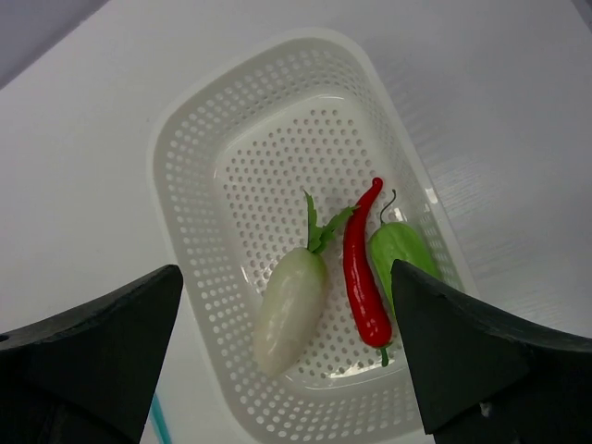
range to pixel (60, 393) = 2.9 in
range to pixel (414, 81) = 14.2 in
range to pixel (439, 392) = 3.9 in
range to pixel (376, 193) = 14.1 in
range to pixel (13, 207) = 21.6 in
